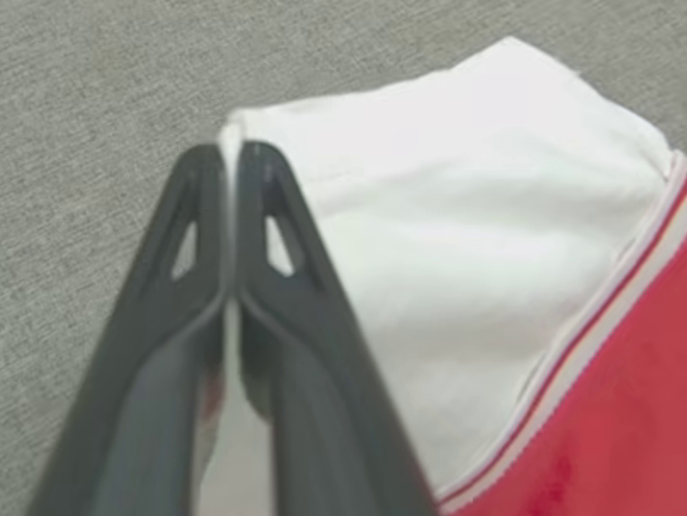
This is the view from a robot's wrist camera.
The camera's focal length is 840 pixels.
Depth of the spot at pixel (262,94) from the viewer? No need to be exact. around 0.26 m
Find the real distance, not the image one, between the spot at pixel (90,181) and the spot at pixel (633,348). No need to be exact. around 0.16 m
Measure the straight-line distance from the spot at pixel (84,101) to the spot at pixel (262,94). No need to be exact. around 0.06 m
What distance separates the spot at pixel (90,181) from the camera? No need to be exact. around 0.24 m
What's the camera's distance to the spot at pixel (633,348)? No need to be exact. around 0.24 m
